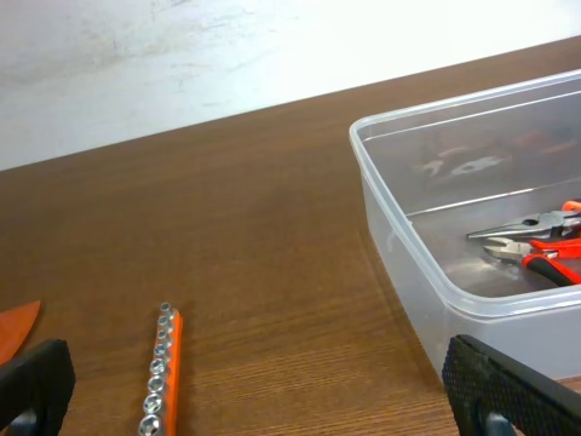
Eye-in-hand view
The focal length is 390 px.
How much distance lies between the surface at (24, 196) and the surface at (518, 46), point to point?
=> Approx. 757 mm
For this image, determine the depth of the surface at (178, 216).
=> Approx. 426 mm
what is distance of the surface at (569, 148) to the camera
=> Approx. 334 mm
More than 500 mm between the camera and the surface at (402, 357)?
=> No
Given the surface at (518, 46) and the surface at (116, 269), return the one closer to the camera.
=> The surface at (116, 269)
